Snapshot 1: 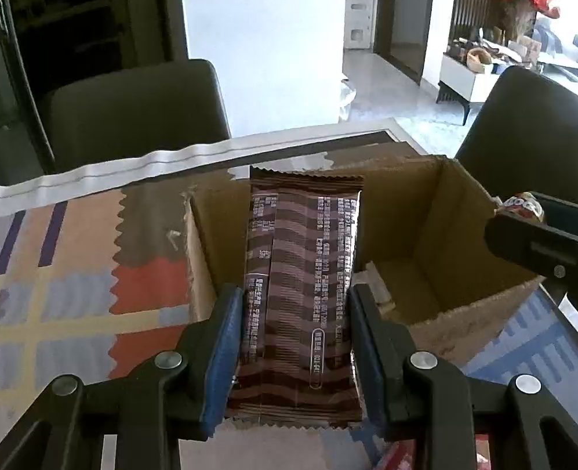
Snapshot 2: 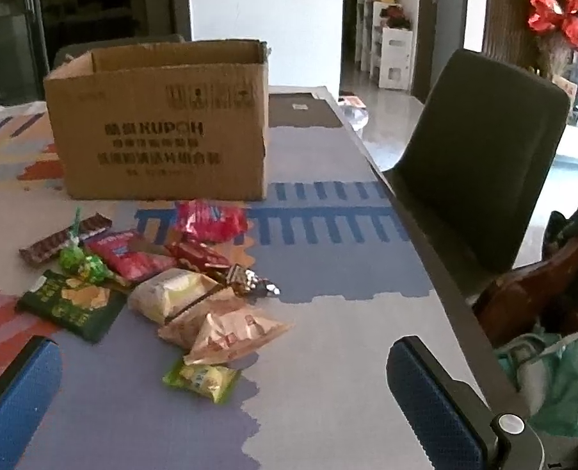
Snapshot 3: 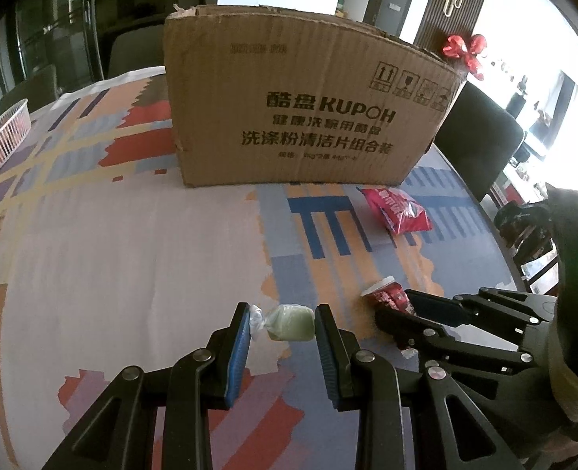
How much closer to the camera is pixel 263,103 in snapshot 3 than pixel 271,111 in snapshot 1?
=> 49.3 in
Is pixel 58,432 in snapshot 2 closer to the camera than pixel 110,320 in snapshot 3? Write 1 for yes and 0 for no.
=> 0
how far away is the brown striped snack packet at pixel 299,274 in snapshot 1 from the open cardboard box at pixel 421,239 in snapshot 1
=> 11.0 in
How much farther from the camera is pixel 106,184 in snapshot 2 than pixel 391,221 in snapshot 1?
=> 2.6 in
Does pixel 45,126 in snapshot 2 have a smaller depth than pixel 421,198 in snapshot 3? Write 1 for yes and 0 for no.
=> 0
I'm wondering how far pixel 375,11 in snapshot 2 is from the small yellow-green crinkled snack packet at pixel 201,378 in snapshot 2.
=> 158.6 in
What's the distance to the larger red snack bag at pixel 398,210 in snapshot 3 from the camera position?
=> 7.4 in
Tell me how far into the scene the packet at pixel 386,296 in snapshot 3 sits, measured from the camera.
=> 6.2 in
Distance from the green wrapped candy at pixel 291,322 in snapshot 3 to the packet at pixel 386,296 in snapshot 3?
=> 3.1 in
